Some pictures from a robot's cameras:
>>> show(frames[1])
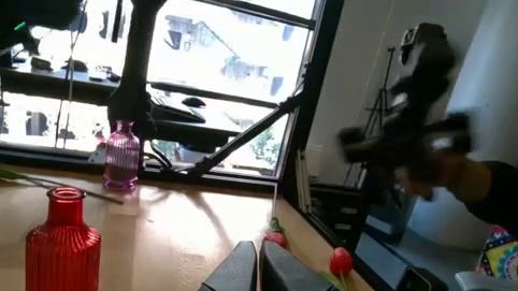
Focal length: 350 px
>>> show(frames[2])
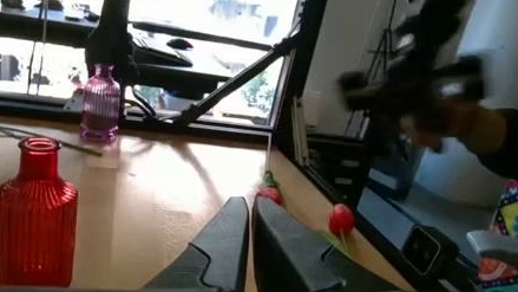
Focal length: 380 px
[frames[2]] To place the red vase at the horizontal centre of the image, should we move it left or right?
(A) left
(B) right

(B)

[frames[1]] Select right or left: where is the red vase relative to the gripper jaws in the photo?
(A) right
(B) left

(B)

